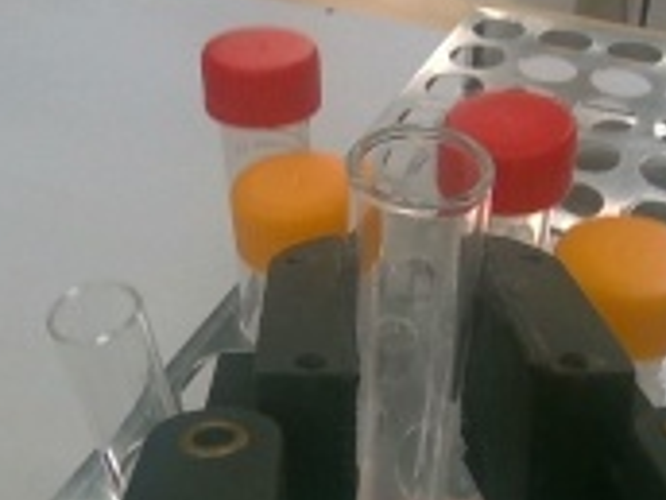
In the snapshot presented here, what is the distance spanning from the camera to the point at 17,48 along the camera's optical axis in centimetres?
46.0

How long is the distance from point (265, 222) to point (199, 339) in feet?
0.20

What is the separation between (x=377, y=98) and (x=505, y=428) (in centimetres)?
34.4

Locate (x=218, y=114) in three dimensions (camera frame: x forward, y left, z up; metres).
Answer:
(0.152, 0.020, 0.024)

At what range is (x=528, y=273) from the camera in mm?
94

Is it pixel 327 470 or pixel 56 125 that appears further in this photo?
pixel 56 125

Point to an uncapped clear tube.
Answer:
(420, 203)

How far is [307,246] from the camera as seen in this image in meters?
0.11

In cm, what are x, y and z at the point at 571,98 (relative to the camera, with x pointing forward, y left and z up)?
(26.4, -7.4, 4.6)

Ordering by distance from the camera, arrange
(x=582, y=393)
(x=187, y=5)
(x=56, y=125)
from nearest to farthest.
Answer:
(x=582, y=393), (x=56, y=125), (x=187, y=5)

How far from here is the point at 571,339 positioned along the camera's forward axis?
3.15 inches

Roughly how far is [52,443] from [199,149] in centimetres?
16.7

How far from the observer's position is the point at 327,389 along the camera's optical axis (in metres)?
0.08

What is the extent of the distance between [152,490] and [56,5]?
0.49 meters

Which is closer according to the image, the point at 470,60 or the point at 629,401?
the point at 629,401

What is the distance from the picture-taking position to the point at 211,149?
14.96 inches

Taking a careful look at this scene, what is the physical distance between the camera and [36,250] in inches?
12.77

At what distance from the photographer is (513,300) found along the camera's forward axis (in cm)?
8.7
